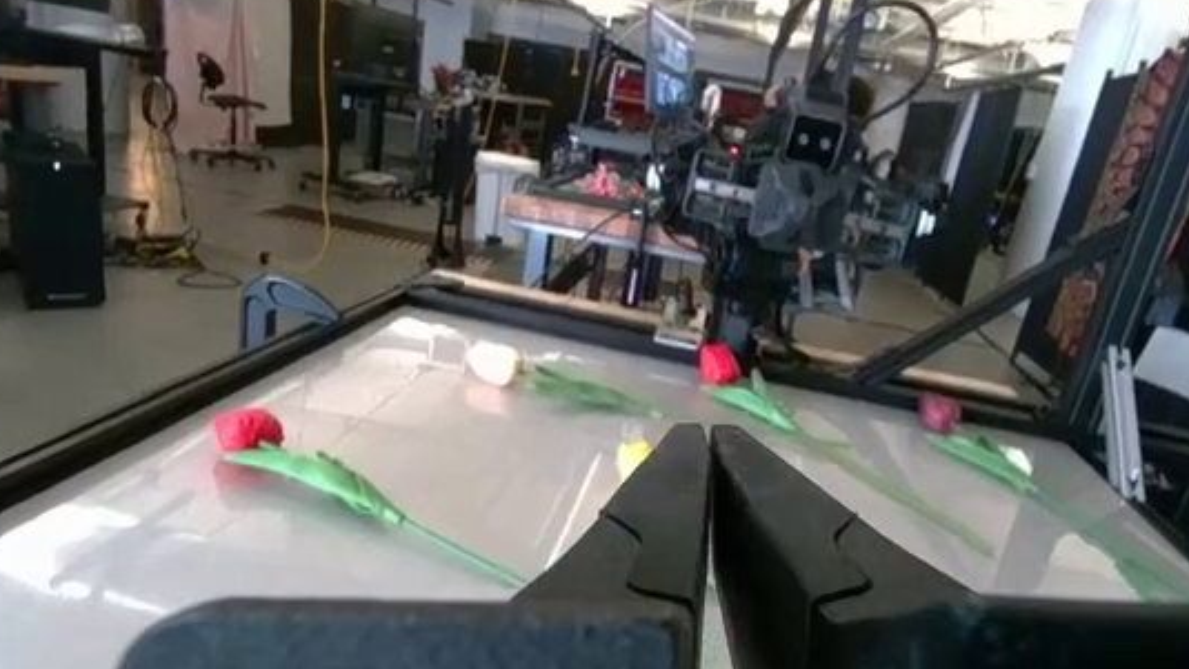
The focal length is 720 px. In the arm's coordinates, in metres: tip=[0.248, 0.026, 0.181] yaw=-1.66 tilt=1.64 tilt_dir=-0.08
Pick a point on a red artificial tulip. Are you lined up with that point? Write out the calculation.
Red artificial tulip: at (245, 427)
Spot straight below the gripper: below the picture
Offset right in the picture ~ -0.228 m
Offset up in the picture ~ 0.296 m
Picture right, in the arm's axes = (cos(yaw), sin(yaw)) = (cos(-1.66), sin(-1.66)) = (-0.089, -0.996)
Picture up, in the arm's axes = (-sin(yaw), cos(yaw)) = (0.996, -0.089)
Move = offset right * picture right + offset up * picture up = -0.228 * (-0.089, -0.996) + 0.296 * (0.996, -0.089) = (0.315, 0.201) m
Target = tip + move = (0.248, 0.026) + (0.315, 0.201) = (0.563, 0.227) m
Length of the move = sqrt(0.315**2 + 0.201**2) = 0.374 m
Lined up (within 0.02 m)? 0.374 >= 0.02, so no
